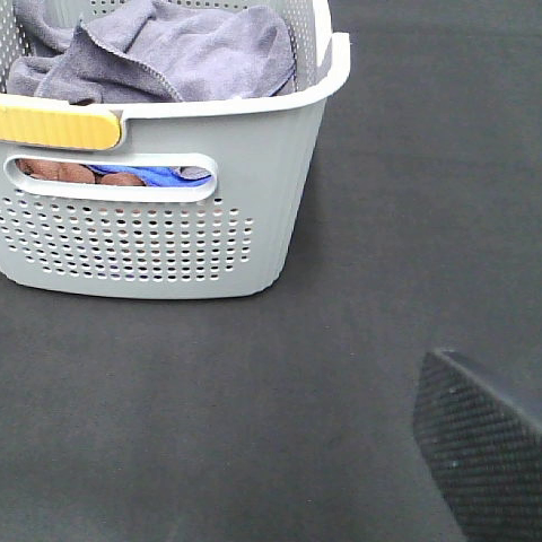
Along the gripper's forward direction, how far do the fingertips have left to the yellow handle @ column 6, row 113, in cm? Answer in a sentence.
The approach depth from the fingertips to the yellow handle @ column 6, row 113 is about 18.5cm.
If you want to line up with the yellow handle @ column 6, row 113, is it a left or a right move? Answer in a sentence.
In this image, the yellow handle @ column 6, row 113 sits on the gripper's left.
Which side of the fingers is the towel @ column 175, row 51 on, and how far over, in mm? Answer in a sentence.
The lateral shift required before the jaws line up with the towel @ column 175, row 51 is 11mm to the left.
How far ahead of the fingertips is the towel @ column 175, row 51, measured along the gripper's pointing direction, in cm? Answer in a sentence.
The axial distance from the jaws to the towel @ column 175, row 51 is 44.0cm.
